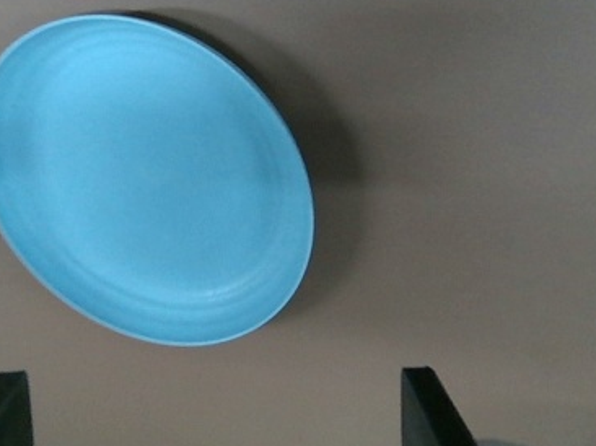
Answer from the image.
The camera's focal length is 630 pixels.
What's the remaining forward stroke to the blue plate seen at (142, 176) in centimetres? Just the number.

20.2

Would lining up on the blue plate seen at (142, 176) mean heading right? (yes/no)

no

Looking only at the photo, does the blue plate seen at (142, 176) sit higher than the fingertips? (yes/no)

yes

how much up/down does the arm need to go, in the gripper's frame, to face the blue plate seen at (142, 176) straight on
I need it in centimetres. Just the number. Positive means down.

-2.0

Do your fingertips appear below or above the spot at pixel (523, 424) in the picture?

above

